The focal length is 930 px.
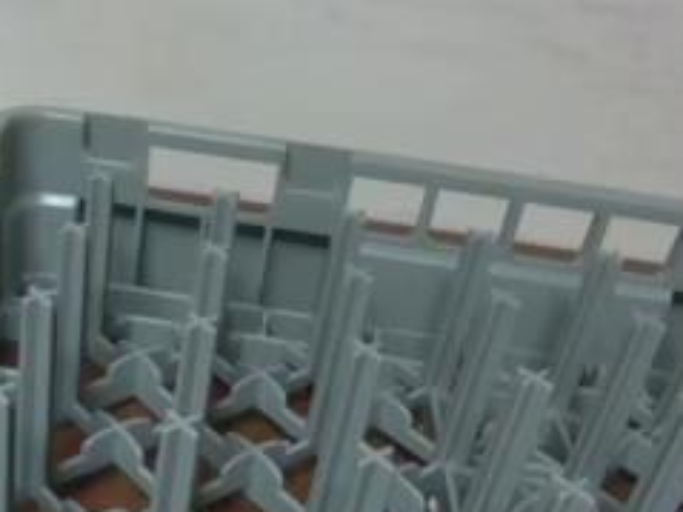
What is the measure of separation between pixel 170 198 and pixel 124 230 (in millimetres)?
43

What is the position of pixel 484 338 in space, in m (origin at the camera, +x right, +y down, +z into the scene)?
(0.056, 0.035, 0.396)

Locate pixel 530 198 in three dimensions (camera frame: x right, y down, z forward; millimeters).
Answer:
(80, -24, 434)

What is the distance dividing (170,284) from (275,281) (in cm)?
5.1

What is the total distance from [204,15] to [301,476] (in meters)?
0.32

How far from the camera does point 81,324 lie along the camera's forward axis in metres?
0.38

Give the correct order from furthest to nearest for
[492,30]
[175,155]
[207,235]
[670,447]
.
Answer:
[492,30] → [175,155] → [207,235] → [670,447]

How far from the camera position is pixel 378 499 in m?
0.27

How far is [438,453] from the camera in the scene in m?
0.39

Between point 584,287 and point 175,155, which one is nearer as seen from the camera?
point 584,287

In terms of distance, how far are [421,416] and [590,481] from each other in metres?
0.07

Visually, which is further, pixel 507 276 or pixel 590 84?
pixel 590 84

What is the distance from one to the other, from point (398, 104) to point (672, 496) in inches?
13.05

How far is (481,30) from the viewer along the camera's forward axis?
583 millimetres

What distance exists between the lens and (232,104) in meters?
0.59

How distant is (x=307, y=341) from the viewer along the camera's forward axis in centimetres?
44.5

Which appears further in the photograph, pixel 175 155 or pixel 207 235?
pixel 175 155

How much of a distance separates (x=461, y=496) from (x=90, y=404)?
6.10 inches

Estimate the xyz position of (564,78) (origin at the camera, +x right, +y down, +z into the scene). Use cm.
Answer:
(12.8, -10.5, 59.8)

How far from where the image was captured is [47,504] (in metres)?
0.32

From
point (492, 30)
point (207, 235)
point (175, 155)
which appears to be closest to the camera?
point (207, 235)

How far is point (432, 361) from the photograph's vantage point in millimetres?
444

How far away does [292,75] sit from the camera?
0.59 meters
